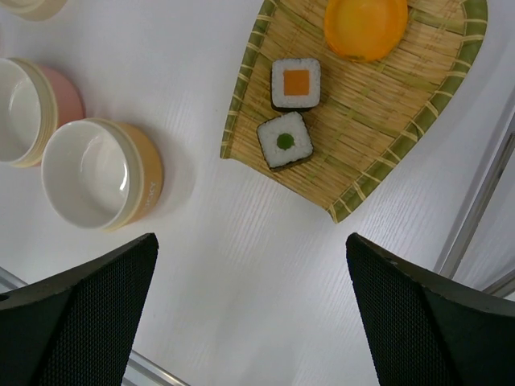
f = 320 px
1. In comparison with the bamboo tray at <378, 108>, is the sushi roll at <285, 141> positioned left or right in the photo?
left
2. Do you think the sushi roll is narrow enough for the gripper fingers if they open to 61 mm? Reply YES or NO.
YES.
